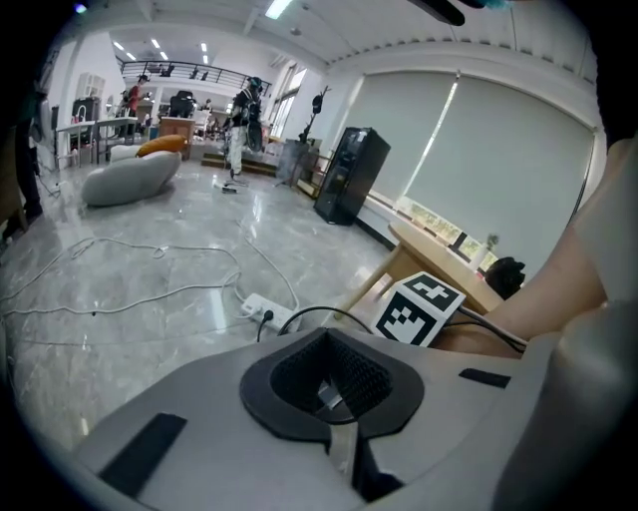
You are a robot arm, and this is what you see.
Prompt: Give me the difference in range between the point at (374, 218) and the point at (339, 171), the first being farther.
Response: 1.1 ft

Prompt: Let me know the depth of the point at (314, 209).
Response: 6.2 ft

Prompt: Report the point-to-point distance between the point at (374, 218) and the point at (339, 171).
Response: 2.3 ft

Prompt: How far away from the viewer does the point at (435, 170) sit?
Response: 4.4 ft

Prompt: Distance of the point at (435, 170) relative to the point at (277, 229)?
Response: 5.8 ft

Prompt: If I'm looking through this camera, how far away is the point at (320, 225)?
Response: 4.9 ft

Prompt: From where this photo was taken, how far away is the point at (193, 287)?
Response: 1.6 ft

